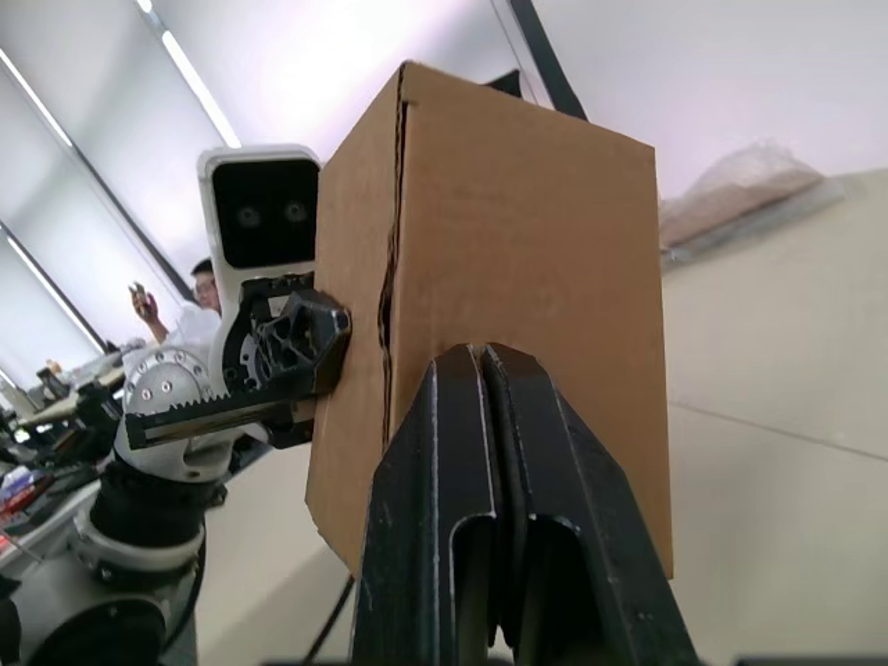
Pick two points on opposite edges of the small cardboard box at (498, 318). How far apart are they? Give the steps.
Real size ≈ 7.2 cm
Opposite edges: (353, 318), (661, 318)
Size in the image = 661 − 353 = 308 px
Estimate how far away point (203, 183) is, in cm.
18.8
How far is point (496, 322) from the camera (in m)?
0.108
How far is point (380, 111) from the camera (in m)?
0.108
